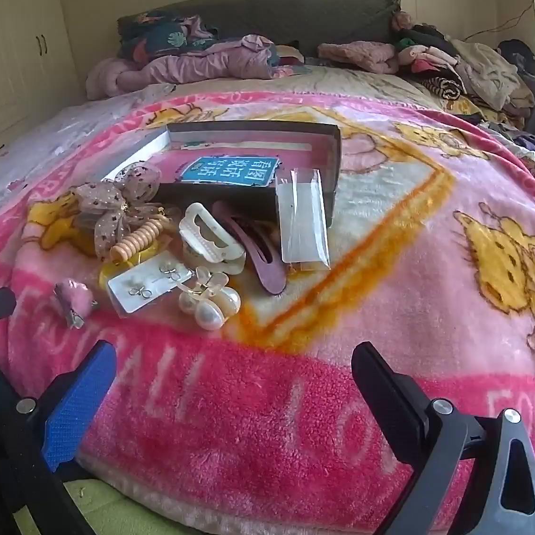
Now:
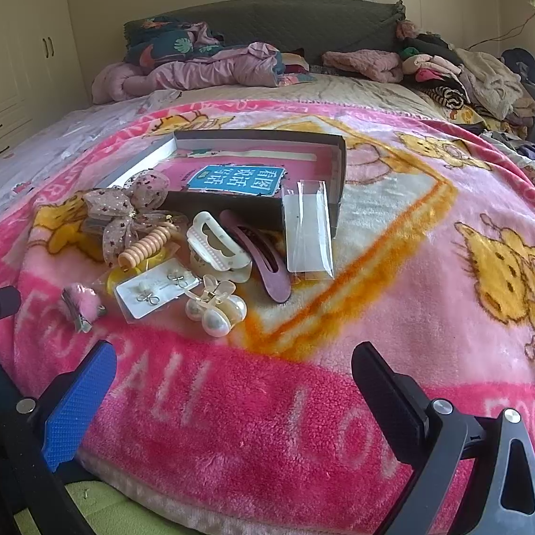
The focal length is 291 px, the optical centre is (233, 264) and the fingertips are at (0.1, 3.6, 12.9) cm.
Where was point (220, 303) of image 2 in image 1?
[213, 295]
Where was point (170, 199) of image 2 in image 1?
[162, 191]
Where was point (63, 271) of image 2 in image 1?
[56, 267]
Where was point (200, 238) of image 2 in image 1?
[192, 229]
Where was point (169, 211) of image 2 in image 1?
[161, 203]
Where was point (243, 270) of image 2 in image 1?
[237, 261]
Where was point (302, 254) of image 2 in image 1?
[296, 244]
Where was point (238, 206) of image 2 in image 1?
[231, 197]
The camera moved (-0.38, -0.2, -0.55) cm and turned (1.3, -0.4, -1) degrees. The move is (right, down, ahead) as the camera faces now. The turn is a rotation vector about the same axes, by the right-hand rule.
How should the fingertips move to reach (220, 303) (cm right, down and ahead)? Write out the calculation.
Match in image 1: (213, 295)
Lens distortion: small
Without the rotation = (213, 295) rotated by (-1.3, 0.4, 1) degrees = (214, 301)
Shift in x = 214 - 220 = -6 px, too small to triangulate
Depth: about 21.7 cm
Right of the camera = (x - centre x) * depth / focal length = (220 - 233) * 21.7 / 291 = -1.0 cm
Down from the camera = (y - centre y) * depth / focal length = (303 - 264) * 21.7 / 291 = 2.9 cm
From the fingertips = (right, down, depth) - fingertips = (-1.0, 2.9, 21.7) - (0.1, 3.6, 12.9) = (-1.1, -0.7, 8.8) cm
Between the fingers? no
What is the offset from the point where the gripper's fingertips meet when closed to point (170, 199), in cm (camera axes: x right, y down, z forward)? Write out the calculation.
Match in image 1: (162, 191)
Lens distortion: small
Without the rotation = (162, 191) rotated by (-1.3, 0.4, 1) degrees = (166, 197)
Shift in x = 166 - 170 = -4 px, too small to triangulate
Depth: about 30.8 cm
Right of the camera: about -6.9 cm
Down from the camera: about -7.1 cm
From the fingertips = (right, down, depth) - fingertips = (-6.9, -7.1, 30.8) - (0.1, 3.6, 12.9) = (-7.0, -10.7, 17.9) cm
Between the fingers? no
